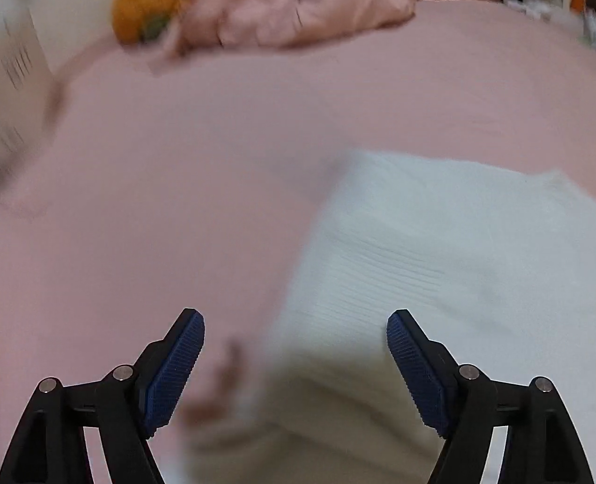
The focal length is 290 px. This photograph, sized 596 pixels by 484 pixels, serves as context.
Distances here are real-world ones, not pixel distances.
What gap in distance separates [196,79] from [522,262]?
421 millimetres

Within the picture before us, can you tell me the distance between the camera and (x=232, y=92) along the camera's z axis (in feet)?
0.978

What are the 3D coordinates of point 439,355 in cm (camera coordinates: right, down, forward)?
(4.8, 3.8, 8.3)

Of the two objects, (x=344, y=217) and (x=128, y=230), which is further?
(x=128, y=230)

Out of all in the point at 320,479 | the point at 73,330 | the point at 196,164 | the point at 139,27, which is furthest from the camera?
the point at 139,27

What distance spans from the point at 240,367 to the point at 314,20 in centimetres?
40.5

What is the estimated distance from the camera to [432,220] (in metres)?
0.168

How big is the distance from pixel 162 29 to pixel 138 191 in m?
0.466

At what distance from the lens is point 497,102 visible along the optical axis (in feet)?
0.787

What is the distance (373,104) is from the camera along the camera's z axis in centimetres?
25.2

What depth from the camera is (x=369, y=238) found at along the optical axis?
0.169m

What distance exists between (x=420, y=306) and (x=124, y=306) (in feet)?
0.637

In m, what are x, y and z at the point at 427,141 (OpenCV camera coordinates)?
(0.111, -0.086, 0.218)

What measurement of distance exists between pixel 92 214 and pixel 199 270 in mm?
152

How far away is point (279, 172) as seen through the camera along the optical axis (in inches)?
8.65

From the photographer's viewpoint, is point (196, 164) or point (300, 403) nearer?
point (300, 403)

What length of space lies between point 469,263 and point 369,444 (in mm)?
117

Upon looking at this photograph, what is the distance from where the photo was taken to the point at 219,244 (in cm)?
19.3

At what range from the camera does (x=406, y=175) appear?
0.613 ft

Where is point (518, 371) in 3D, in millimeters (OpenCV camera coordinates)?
(125, 74, 115)

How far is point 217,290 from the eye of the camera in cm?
17.5

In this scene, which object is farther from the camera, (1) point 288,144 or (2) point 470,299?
(1) point 288,144

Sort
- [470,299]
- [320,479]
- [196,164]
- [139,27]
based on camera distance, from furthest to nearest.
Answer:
[139,27] > [196,164] > [470,299] > [320,479]
